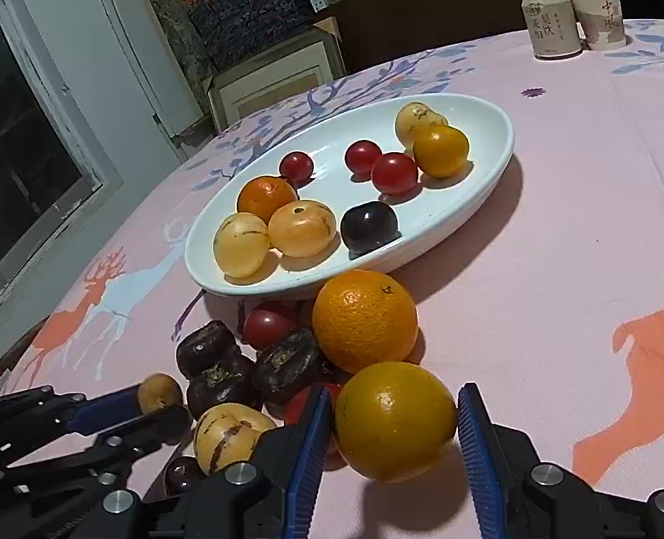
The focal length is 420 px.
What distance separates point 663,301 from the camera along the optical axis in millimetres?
139

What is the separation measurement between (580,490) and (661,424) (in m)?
0.080

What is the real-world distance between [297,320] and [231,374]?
48 millimetres

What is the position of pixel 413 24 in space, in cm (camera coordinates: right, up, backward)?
(23.9, 82.0, -121.0)

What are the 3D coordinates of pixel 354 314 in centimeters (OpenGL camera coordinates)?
(0.9, -1.8, -17.1)

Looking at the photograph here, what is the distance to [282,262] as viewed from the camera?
0.287m

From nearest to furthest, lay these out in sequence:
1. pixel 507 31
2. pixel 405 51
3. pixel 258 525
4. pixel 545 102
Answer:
pixel 258 525, pixel 545 102, pixel 507 31, pixel 405 51

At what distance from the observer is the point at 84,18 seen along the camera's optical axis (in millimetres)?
1208

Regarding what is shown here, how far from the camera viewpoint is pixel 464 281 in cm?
20.9

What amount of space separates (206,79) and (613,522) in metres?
1.981

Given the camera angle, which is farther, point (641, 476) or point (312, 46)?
point (312, 46)

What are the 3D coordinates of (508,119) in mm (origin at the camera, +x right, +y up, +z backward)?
(116, 104, -255)

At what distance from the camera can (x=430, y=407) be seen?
0.367 ft

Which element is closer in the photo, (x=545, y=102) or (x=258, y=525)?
(x=258, y=525)

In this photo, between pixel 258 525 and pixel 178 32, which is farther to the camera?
pixel 178 32

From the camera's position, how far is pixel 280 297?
226mm

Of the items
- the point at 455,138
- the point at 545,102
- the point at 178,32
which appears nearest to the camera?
the point at 455,138

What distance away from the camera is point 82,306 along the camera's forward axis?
43.2 centimetres

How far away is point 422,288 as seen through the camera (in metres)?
0.220

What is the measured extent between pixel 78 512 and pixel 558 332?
8.07 inches

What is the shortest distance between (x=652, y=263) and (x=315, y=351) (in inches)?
6.52

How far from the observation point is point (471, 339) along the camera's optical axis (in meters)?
0.179

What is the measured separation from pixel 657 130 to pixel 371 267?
238mm
